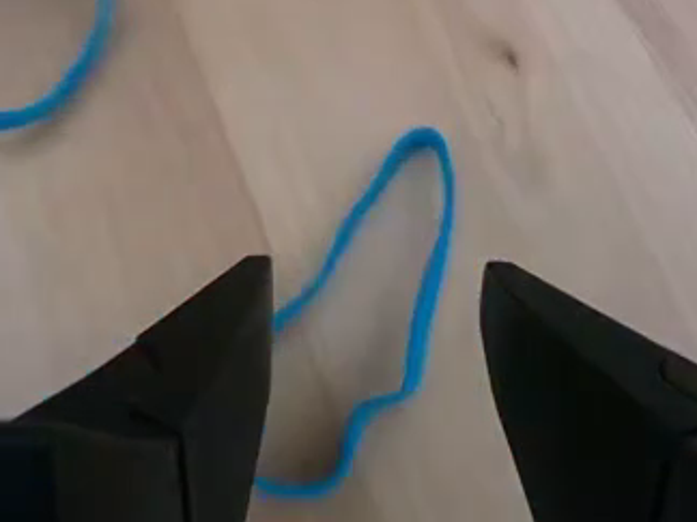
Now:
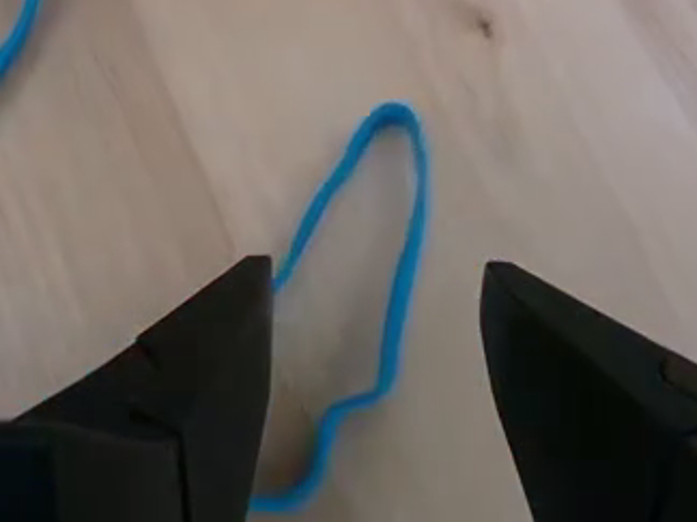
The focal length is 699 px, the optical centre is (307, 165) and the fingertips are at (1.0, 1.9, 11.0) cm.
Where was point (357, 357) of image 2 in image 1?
[385, 360]
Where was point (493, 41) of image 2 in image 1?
[519, 72]
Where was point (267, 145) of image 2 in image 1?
[307, 162]
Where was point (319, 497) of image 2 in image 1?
[345, 491]
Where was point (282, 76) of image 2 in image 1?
[322, 100]
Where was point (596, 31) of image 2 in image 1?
[618, 64]
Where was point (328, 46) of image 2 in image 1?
[364, 73]
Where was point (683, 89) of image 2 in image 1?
out of view
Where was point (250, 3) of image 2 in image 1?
[293, 33]
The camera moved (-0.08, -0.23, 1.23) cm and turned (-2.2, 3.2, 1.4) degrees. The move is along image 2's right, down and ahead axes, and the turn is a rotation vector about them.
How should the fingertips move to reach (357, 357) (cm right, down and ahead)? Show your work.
Same point in image 1: (385, 360)
Lens distortion: small
With the camera's turn undone = (385, 360) rotated by (2.2, -3.2, -1.4) degrees = (349, 329)
Parallax in y = 329 - 357 = -28 px
Pixels from centre = 329 - 165 = 164 px
Depth = (focal length × move down - pixels from centre × move ahead) / parallax = (699 × (-0.23) - 164 × 1.23) / (-28) = (-160.77 - 201.72) / (-28) = -362.49 / (-28) = 12.9 cm
Right of the camera = (x - centre x) × depth / focal length = (357 - 307) × 12.9 / 699 = 0.9 cm
Down from the camera = (y - centre y) × depth / focal length = (357 - 165) × 12.9 / 699 = 3.5 cm
Offset = (right, down, depth) - fingertips = (0.9, 3.5, 12.9) - (1.0, 1.9, 11.0) = (-0.1, 1.6, 1.9) cm
Between the fingers? no
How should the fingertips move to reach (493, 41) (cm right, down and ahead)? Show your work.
Same point in image 1: (519, 72)
Lens distortion: small, but the shift is too small to rely on once the turn is undone
Depth ≈ 15.2 cm
Right of the camera = (x - centre x) × depth / focal length = (493 - 307) × 15.2 / 699 = 4.0 cm
Down from the camera = (y - centre y) × depth / focal length = (41 - 165) × 15.2 / 699 = -2.7 cm
Offset = (right, down, depth) - fingertips = (4.0, -2.7, 15.2) - (1.0, 1.9, 11.0) = (3.0, -4.6, 4.2) cm
Between the fingers? no
